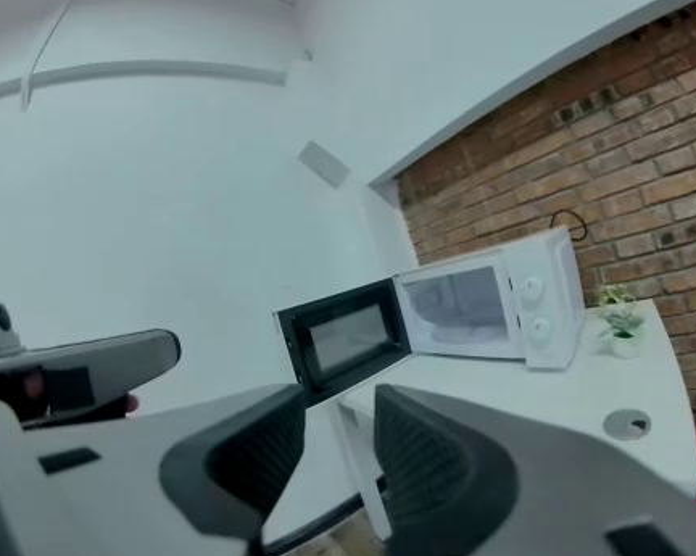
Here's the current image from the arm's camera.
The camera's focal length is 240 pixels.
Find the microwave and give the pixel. (493,300)
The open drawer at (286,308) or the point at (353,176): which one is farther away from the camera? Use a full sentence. I don't see any open drawer in this image.
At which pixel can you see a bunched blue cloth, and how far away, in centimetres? This image doesn't seem to have a bunched blue cloth in it.
